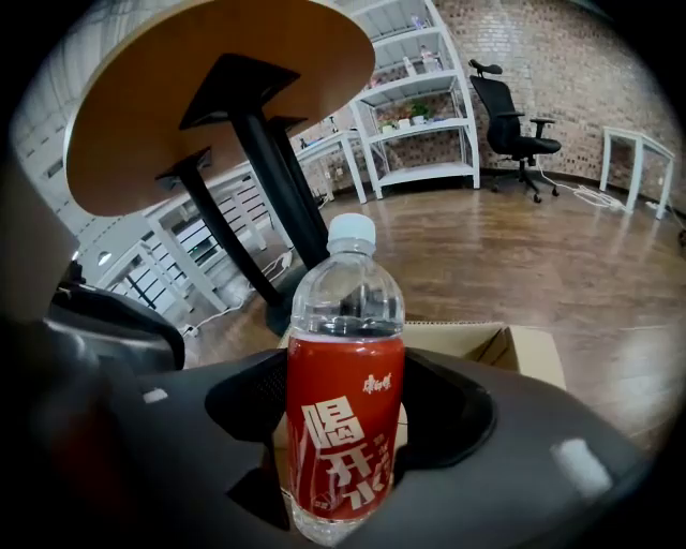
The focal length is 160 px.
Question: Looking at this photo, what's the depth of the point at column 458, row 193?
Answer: 1.160 m

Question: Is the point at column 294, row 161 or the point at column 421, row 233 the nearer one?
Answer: the point at column 294, row 161

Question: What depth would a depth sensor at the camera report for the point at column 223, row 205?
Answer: 2.121 m

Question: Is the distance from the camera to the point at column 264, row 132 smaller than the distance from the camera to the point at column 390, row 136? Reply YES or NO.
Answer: YES

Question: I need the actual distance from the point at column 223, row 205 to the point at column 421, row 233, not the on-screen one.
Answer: 2.843 m

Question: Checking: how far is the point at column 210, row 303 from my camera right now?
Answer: 1.077 m

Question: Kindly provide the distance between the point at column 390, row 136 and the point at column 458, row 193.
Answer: 0.784 m

